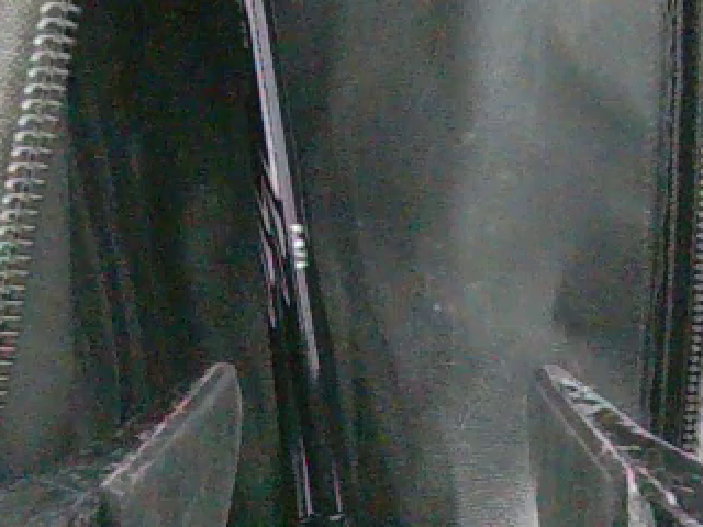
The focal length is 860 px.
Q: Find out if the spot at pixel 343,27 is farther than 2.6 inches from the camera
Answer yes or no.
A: yes
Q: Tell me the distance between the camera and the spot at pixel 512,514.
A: It's about 6 inches away.
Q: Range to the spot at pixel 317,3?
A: 6 inches, roughly.
